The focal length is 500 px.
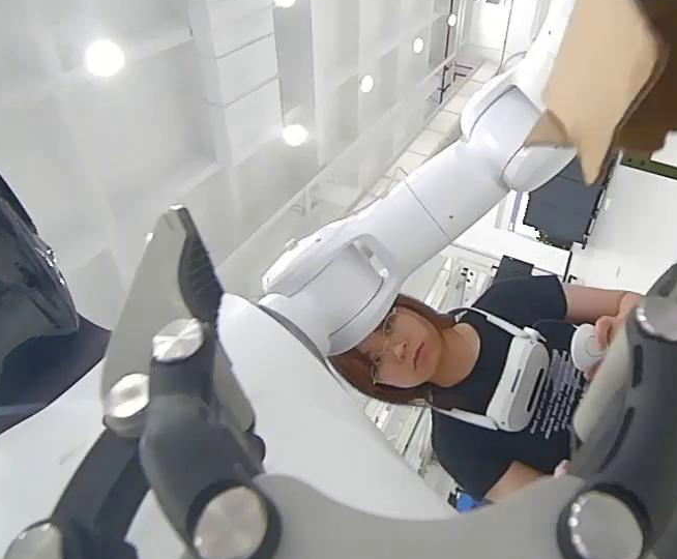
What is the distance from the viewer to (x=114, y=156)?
4.122 m

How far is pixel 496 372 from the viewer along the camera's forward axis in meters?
0.899

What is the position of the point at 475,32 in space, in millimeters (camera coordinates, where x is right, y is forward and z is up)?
(1647, 5584, 3070)

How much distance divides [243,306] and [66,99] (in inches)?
153.55

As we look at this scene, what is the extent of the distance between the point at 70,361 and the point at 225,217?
461.8 cm

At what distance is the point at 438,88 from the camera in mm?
6103

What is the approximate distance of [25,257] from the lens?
502mm

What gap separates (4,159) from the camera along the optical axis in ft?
11.630

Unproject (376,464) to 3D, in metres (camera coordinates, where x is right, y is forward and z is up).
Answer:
(0.030, 0.404, -0.139)

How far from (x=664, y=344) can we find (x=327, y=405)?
0.366 metres

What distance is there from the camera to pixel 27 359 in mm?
491

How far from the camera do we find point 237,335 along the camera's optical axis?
440mm

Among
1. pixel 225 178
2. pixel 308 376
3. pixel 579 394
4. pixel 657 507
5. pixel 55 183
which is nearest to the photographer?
pixel 657 507

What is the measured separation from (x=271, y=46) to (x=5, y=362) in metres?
4.561

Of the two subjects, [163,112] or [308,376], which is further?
[163,112]

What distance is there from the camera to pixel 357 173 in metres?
5.818

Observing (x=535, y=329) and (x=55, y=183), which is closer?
(x=535, y=329)

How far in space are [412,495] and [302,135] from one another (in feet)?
16.409

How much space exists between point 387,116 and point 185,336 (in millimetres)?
6030

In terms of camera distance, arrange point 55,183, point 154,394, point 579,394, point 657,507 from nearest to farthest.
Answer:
point 657,507, point 154,394, point 579,394, point 55,183

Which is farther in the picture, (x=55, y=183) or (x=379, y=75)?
(x=379, y=75)

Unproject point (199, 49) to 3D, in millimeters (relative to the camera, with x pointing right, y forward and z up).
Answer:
(-1195, 4185, 1933)

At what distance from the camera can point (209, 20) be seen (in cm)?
395.7
